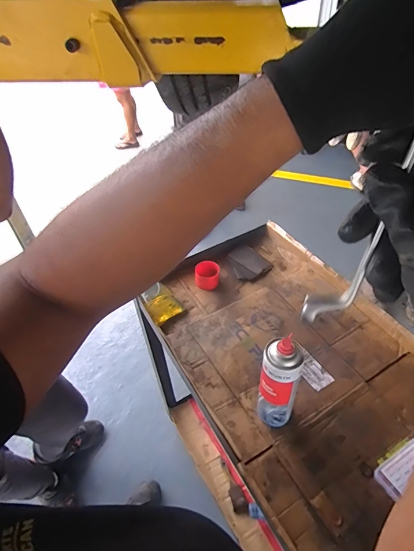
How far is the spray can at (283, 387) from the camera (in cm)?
61.5
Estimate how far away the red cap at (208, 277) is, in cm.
96.3
